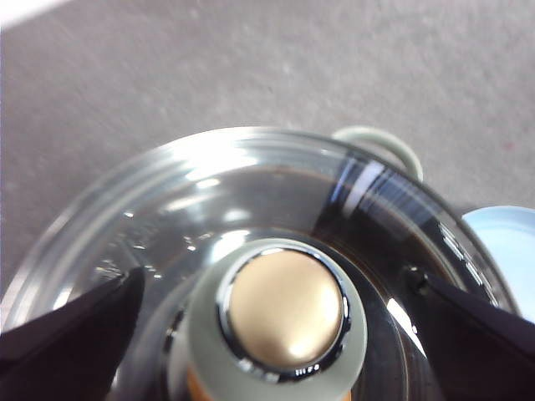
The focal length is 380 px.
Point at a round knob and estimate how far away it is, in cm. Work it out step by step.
Location: (285, 307)
Endpoints: (285, 250), (285, 368)
Apparent span = 368 − 250 = 118 px
True span ≈ 4.0 cm
Distance from the camera = focal length × true span ÷ apparent span = 380 × 4.0 ÷ 118 = 12.9 cm
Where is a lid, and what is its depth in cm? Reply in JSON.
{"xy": [212, 192], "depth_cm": 23.4}
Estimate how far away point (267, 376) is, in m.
0.123
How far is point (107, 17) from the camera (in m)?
0.478
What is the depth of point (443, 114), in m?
0.441
